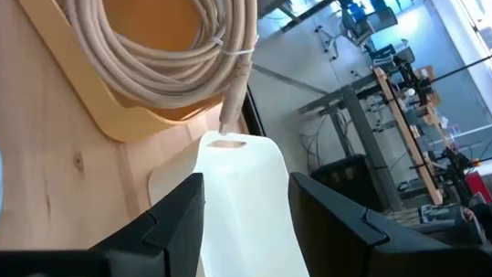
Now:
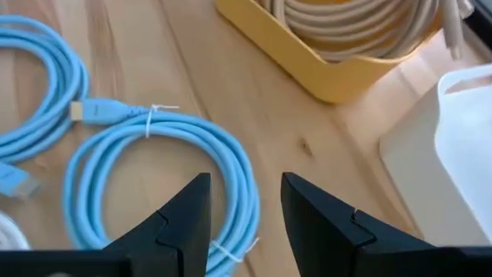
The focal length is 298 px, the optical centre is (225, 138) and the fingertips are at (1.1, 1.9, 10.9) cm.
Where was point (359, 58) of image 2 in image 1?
[145, 111]
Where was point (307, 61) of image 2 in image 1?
[100, 96]
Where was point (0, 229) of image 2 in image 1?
out of view
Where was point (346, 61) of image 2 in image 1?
[135, 109]
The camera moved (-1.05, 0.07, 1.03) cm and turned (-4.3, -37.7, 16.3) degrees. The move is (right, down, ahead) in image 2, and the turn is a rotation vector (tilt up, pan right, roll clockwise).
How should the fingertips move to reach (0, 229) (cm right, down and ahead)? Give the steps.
Same point in image 1: out of view, so can't triangulate
Depth by eye: about 17.7 cm
Right of the camera: about -13.6 cm
Down from the camera: about 5.5 cm
Offset = (right, down, depth) - fingertips = (-13.6, 5.5, 17.7) - (1.1, 1.9, 10.9) = (-14.7, 3.6, 6.8) cm
Between the fingers? no
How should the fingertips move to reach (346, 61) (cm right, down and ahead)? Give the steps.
Same point in image 1: (135, 109)
Lens distortion: too large to triangulate
Depth by eye: about 21.3 cm
Right of the camera = (x - centre x) * depth / focal length = (346 - 225) * 21.3 / 298 = 8.6 cm
Down from the camera = (y - centre y) * depth / focal length = (61 - 138) * 21.3 / 298 = -5.5 cm
Offset = (right, down, depth) - fingertips = (8.6, -5.5, 21.3) - (1.1, 1.9, 10.9) = (7.5, -7.4, 10.4) cm
Between the fingers? no
